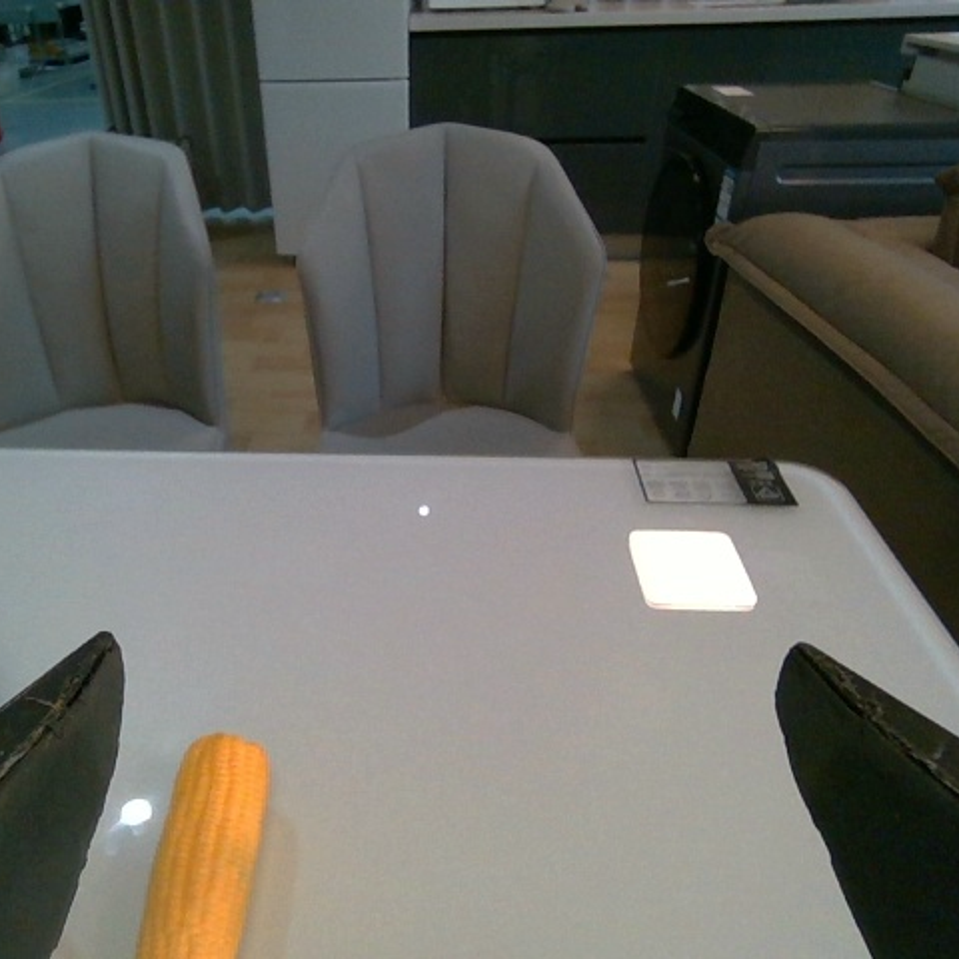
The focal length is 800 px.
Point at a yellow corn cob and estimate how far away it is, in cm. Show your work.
Location: (198, 890)
Edges: (161, 841), (253, 859)
Span in pixels = sqrt((253 - 161)**2 + (859 - 841)**2) = 94 px
True span ~ 4.7 cm
Depth = focal length * true span / span in pixels = 800 * 4.7 / 94 = 40.0 cm
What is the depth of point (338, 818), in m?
0.460
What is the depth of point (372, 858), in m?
0.439
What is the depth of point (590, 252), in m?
1.136
